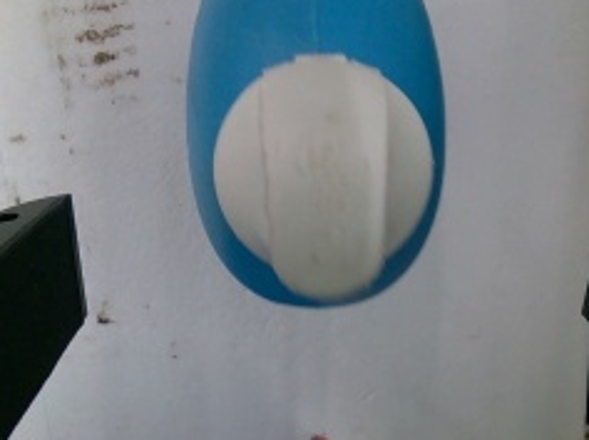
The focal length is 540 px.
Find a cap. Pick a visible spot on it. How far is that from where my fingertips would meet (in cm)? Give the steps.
Where the fingertips would meet: pixel (332, 239), depth ≈ 11.4 cm
Cap: pixel (324, 197), depth ≈ 8.4 cm
Forward = object depth - fingertip depth = 8.4 - 11.4 = -3.0 cm
Right of the fingertips ≈ -0.4 cm
Down from the fingertips ≈ -0.8 cm
Distance = √(forward² + right² + down²) = √((-3.0)² + (-0.4)² + (-0.8)²) = 3.1 cm
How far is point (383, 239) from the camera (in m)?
0.09
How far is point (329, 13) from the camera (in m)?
0.10
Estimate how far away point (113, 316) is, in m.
0.28
